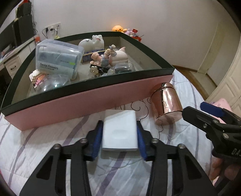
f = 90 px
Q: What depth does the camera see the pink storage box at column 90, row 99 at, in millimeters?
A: I'd estimate 101 mm.
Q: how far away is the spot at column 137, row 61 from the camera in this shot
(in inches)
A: It's roughly 8.5 in from the lens.
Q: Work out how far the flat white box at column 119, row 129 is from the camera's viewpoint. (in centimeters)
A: It's about 10.2 cm away.
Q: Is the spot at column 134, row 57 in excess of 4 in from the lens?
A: Yes.
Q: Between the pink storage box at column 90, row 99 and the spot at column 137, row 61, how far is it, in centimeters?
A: Approximately 16.8 cm.
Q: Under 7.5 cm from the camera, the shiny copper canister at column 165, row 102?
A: No.
